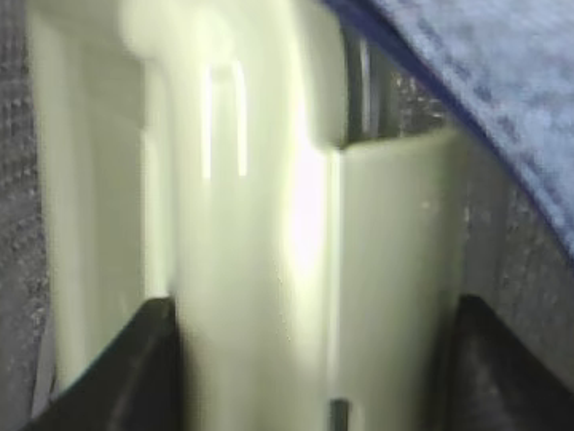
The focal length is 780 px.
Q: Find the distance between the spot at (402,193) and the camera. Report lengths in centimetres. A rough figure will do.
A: approximately 10 cm
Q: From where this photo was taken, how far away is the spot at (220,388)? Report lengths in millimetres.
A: approximately 106 mm
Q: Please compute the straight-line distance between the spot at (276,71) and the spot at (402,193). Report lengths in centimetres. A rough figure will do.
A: approximately 2 cm
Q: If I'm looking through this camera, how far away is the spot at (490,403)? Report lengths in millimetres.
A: approximately 90 mm
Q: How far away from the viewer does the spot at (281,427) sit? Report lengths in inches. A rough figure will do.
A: approximately 4 in
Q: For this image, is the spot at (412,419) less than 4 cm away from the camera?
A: no
